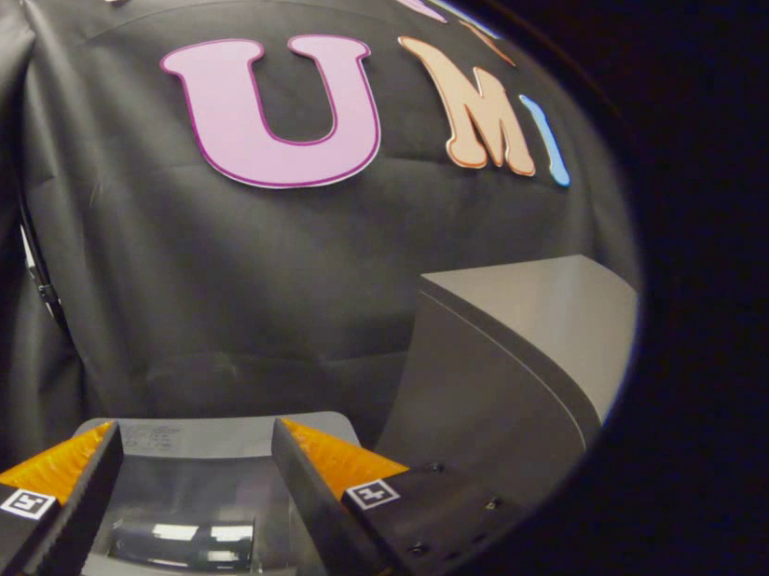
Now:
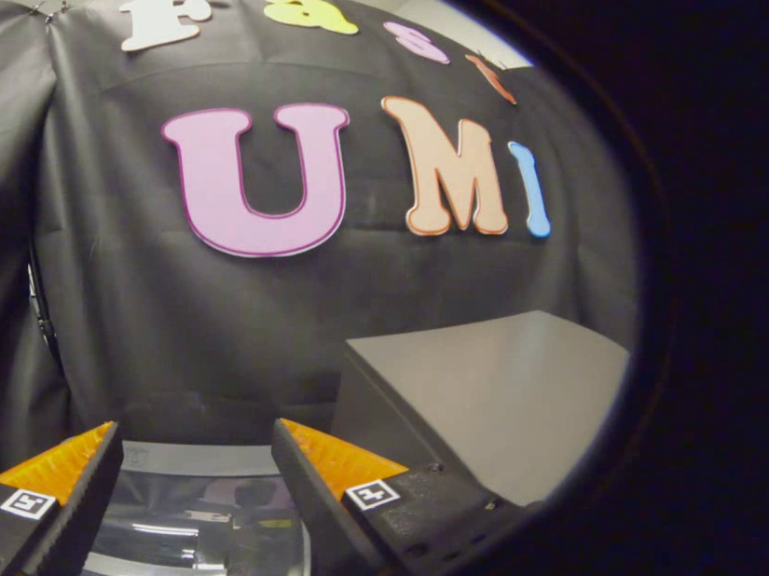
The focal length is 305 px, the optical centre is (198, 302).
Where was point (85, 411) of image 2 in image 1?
[101, 385]
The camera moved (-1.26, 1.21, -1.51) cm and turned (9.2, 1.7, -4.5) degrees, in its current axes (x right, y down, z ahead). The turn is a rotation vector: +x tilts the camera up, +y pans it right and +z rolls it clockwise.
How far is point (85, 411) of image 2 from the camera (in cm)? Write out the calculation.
Same point in image 1: (101, 385)
Lens distortion: too large to triangulate
Depth ≈ 54.7 cm
